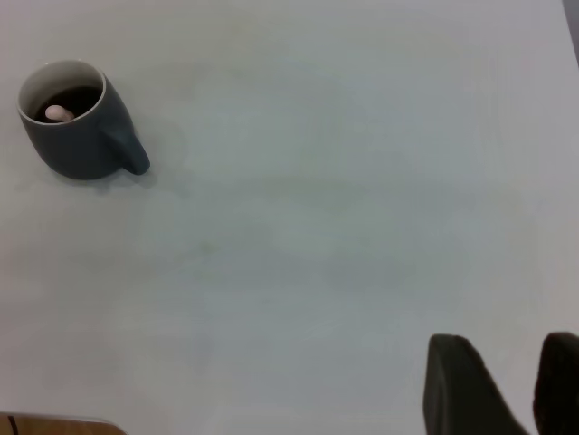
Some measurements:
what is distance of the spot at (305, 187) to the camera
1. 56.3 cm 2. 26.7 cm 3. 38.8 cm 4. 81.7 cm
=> 1
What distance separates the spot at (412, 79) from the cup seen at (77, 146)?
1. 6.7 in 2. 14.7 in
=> 2
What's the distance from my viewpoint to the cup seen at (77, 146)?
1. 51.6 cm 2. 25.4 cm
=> 1
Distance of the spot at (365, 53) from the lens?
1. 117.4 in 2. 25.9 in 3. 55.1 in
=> 2
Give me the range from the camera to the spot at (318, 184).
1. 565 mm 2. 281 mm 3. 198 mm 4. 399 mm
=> 1
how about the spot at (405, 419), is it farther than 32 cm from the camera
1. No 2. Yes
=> 2
